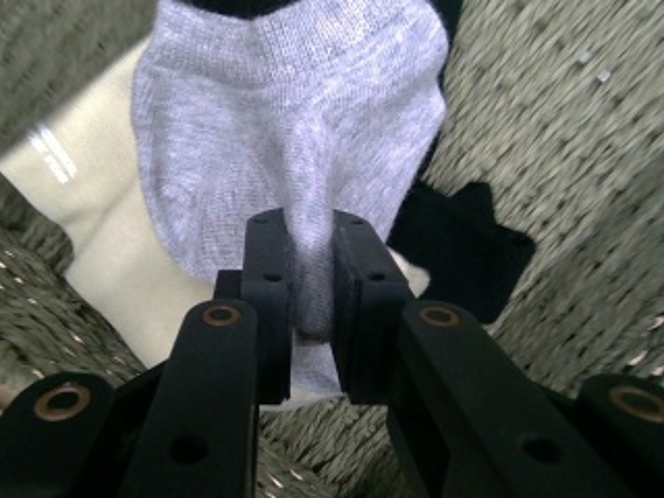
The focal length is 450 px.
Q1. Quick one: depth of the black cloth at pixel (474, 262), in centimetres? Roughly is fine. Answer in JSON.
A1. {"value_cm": 14}

